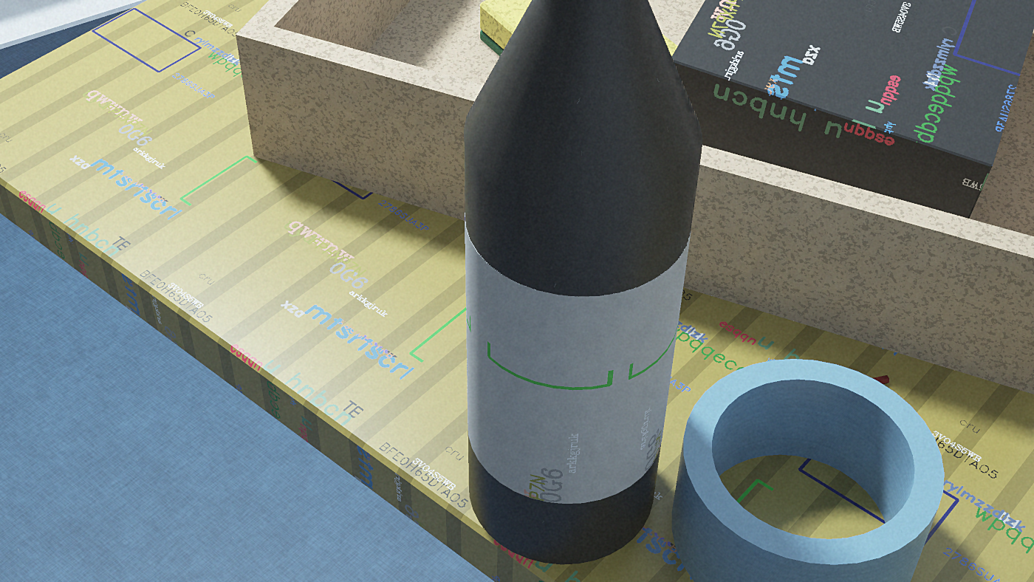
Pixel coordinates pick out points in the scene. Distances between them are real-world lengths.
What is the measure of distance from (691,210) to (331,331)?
9.28 inches

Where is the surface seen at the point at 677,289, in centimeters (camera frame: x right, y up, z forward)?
(5.4, 0.1, 48.3)

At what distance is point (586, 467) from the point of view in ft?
1.705

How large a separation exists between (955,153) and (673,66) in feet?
0.853

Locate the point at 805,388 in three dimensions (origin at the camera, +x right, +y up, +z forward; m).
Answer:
(0.115, -0.039, 0.572)

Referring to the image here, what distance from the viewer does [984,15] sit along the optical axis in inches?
28.57

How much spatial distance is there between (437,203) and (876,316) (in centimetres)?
21.5

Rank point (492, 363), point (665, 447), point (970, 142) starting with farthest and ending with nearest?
point (970, 142) > point (665, 447) > point (492, 363)

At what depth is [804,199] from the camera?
1.996ft

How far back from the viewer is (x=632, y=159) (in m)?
0.427

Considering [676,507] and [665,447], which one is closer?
[676,507]

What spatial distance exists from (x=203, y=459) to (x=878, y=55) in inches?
49.47

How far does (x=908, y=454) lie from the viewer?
547mm

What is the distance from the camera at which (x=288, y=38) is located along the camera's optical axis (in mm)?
679

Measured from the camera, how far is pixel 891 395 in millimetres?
564

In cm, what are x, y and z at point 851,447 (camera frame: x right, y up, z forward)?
(13.6, -6.4, 58.5)

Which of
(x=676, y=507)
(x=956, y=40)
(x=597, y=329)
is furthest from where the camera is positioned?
(x=956, y=40)

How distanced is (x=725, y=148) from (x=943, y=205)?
0.106 metres

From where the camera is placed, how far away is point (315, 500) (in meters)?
1.731

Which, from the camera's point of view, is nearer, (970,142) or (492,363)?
(492,363)

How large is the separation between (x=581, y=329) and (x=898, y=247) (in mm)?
199

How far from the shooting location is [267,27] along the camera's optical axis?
68.4 cm
